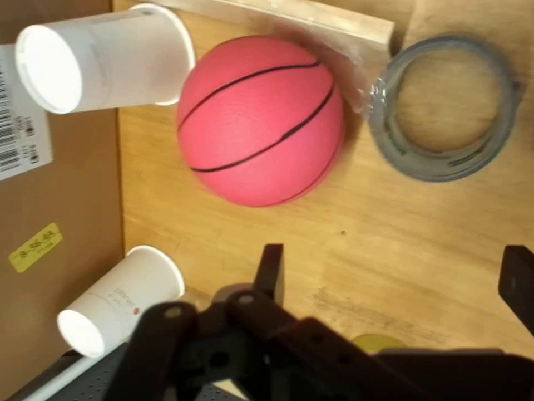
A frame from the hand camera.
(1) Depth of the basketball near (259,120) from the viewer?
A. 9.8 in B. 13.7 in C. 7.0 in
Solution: A.
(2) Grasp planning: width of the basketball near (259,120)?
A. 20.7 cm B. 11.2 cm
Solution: B.
